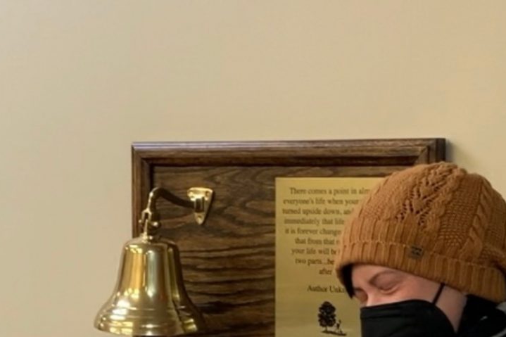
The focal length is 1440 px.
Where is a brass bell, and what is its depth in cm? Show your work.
Position in the image: (153, 279)
Edge pixels: (138, 334), (188, 190)
Size in the image = √((188 − 138)² + (334 − 190)²) = 152 px
Real size ≈ 23.2 cm
Distance = focal length × real size / size in the image = 1440 × 23.2 / 152 = 219.8 cm
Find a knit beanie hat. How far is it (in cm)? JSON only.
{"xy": [436, 231], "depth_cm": 185.9}
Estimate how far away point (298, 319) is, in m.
2.231
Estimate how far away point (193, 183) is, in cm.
228.8
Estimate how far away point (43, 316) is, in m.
2.457
